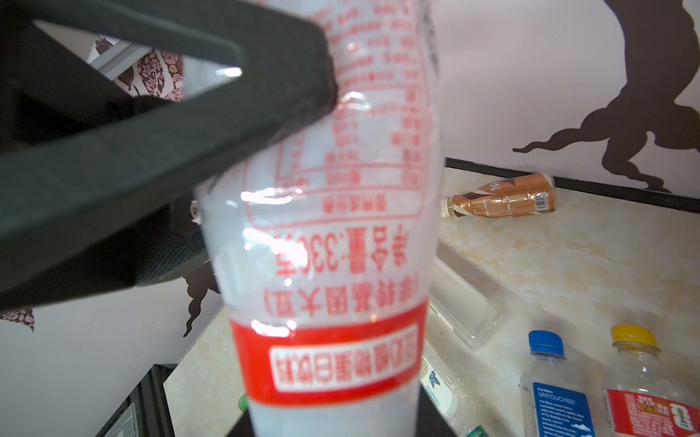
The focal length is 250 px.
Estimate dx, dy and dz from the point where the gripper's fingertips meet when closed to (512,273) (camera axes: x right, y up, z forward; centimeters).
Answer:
(25.5, -4.1, 26.7)

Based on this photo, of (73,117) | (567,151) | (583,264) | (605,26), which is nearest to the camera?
(73,117)

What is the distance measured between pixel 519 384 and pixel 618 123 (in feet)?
1.17

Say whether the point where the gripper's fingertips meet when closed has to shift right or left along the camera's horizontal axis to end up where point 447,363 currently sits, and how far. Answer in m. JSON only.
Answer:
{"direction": "right", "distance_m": 0.148}

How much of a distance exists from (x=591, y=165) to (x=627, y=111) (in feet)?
0.29

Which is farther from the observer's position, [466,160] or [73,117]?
[466,160]

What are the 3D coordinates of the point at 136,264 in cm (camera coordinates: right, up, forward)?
(-7.3, -1.9, 8.8)

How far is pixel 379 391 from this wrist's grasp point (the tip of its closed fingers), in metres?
0.05

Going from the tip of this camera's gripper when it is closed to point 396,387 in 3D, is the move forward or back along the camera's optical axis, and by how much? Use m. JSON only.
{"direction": "back", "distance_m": 0.043}

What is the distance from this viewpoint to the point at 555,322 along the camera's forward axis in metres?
0.31

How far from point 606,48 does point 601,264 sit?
25.3cm

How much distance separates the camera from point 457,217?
1.484ft

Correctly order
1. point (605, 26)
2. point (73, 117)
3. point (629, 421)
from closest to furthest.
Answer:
point (73, 117) → point (629, 421) → point (605, 26)

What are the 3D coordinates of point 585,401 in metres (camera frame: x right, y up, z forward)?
(0.228, -0.169, 0.228)

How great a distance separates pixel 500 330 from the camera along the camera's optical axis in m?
0.33

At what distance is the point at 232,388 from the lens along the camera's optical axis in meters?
0.45

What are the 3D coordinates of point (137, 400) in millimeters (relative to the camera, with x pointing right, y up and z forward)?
(-439, -395, 534)

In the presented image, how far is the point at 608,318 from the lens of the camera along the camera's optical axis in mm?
291

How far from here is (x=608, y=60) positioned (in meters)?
0.30

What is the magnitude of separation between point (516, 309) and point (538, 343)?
64 mm

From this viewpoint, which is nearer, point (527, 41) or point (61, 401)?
point (527, 41)

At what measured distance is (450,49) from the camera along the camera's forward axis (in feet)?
1.32

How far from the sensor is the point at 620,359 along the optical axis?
0.27m

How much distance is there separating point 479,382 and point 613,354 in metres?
0.14

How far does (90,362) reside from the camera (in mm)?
500

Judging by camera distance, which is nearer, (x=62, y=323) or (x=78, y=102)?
(x=78, y=102)

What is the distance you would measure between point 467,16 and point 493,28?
4.0 cm
